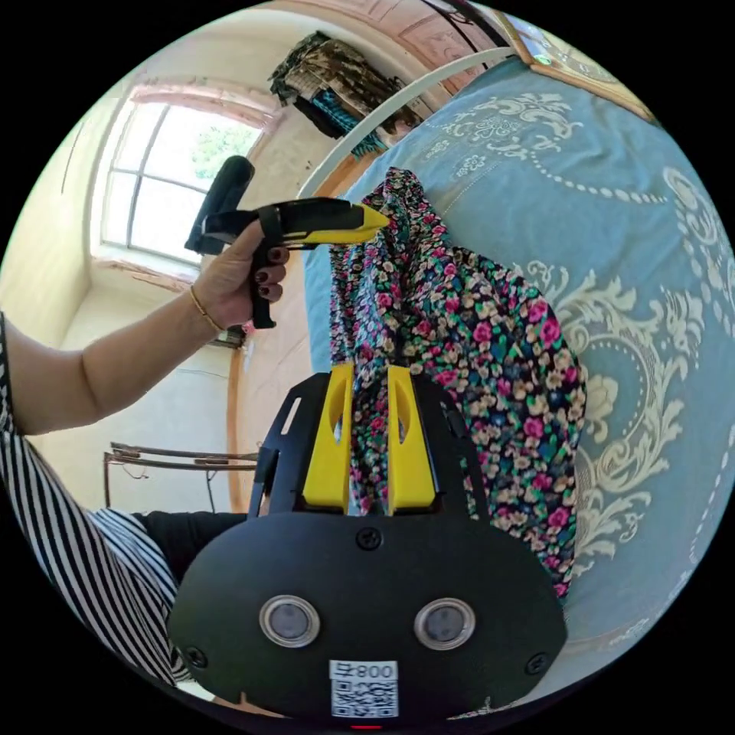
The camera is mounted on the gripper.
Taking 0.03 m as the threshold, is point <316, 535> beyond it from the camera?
yes
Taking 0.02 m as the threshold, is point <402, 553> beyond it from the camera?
yes
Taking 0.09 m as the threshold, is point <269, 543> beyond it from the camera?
no
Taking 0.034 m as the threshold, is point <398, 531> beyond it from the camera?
yes
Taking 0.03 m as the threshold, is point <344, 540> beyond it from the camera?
yes
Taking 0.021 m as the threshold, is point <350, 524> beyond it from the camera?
yes
